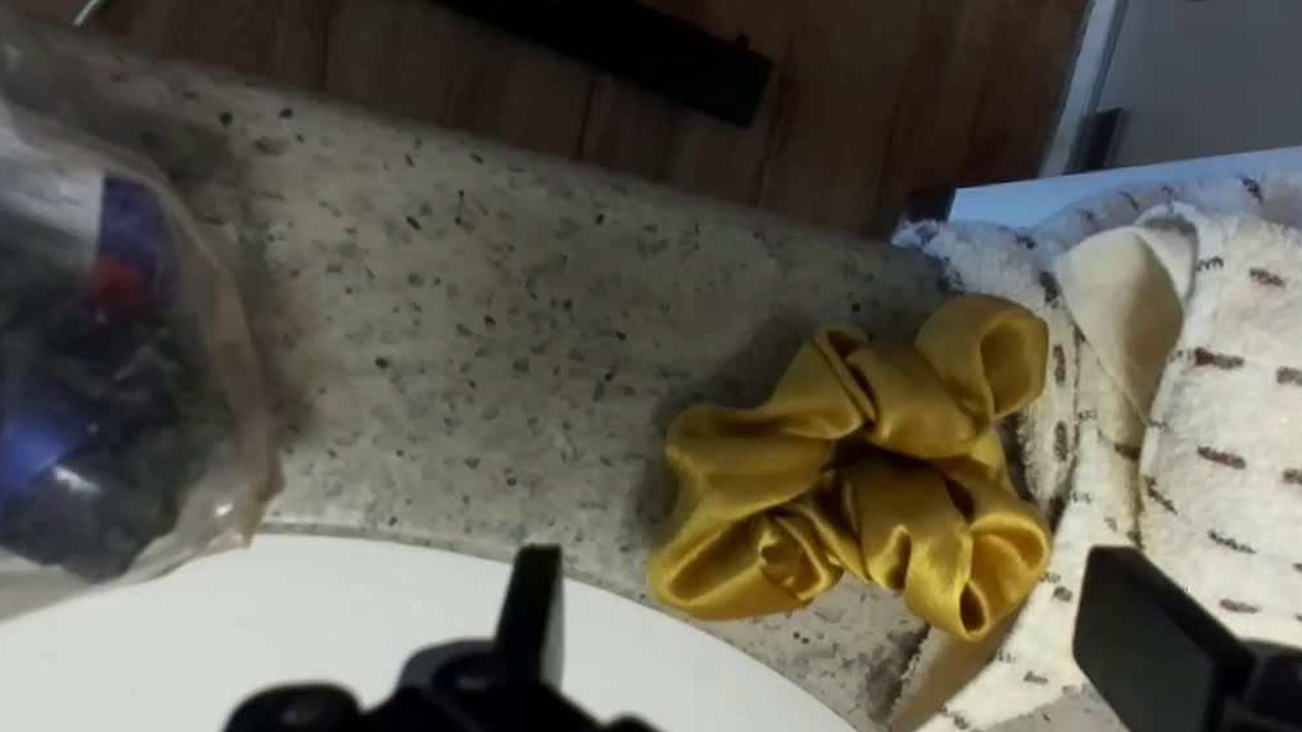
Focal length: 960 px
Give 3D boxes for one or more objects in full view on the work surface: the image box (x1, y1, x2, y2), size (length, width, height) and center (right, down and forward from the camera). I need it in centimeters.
1. gold satin scrunchie: [650, 296, 1050, 641], [8.9, 7.5, 4.1], [4.3, 2.4, 22.6] cm

